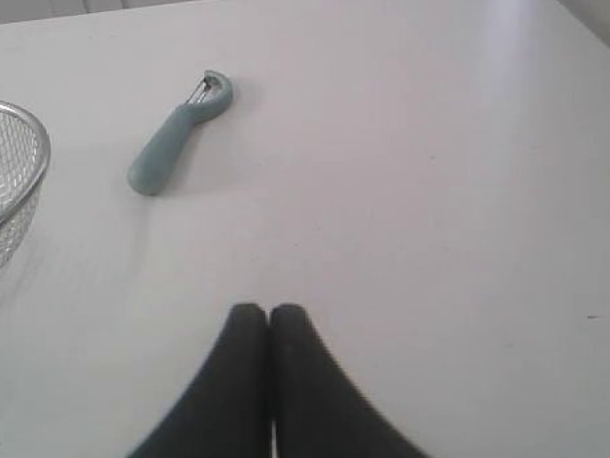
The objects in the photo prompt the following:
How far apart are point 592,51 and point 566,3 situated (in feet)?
0.33

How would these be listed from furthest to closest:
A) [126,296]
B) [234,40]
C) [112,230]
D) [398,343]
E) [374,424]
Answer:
[234,40], [112,230], [126,296], [398,343], [374,424]

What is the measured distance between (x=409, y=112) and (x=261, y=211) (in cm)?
14.8

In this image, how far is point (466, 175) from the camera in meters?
0.42

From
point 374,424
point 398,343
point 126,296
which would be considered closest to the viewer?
point 374,424

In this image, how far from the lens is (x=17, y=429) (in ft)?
0.99

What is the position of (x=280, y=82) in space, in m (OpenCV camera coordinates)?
(-0.020, -0.120, 0.530)

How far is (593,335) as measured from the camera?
0.32m

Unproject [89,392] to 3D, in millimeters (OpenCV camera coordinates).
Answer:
(-103, 78, 315)

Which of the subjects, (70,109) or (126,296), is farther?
(70,109)

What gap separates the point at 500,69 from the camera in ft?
1.71

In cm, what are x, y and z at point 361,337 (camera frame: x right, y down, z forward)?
(2.7, 5.3, 32.8)

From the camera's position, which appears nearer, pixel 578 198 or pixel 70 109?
pixel 578 198

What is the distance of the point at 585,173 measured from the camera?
1.358 feet

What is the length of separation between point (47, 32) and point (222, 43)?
0.20 metres

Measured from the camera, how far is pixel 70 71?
0.58 metres

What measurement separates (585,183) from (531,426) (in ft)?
0.58

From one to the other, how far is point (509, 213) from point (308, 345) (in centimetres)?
31.4

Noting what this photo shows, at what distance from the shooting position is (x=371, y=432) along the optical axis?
79 millimetres

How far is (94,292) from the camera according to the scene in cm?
36.3

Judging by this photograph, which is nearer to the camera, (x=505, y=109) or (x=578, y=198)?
(x=578, y=198)

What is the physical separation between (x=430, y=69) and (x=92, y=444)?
0.38 meters

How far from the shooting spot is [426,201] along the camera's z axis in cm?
40.3
